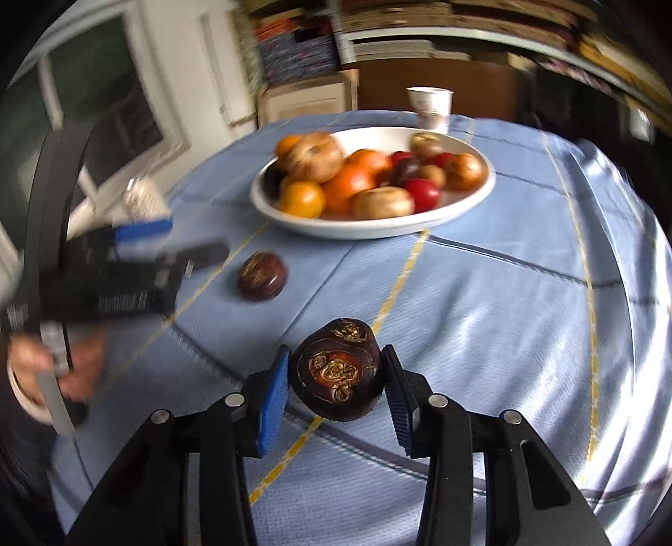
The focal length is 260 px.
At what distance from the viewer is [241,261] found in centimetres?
23.0

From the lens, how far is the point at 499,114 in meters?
0.794

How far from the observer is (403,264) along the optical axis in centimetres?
19.0

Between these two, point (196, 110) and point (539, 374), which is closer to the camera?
point (539, 374)

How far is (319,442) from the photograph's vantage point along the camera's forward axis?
4.71 inches

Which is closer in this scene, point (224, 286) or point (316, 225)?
point (316, 225)

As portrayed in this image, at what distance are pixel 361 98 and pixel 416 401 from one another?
4.643 ft

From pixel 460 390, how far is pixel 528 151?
0.423 meters

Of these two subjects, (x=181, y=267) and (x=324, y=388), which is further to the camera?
(x=181, y=267)

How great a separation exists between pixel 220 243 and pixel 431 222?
146 mm

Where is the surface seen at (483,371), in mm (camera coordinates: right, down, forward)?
(84, 49, 127)

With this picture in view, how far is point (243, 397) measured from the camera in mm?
77

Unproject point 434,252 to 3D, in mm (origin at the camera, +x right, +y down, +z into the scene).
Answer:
(76, -27, 192)

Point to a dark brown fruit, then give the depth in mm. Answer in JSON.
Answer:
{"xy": [338, 370], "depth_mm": 103}

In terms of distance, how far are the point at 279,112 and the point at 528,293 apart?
1.591 meters

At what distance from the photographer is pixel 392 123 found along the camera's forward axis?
0.445 m

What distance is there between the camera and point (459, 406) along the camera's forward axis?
0.070m

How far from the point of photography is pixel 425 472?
99 millimetres
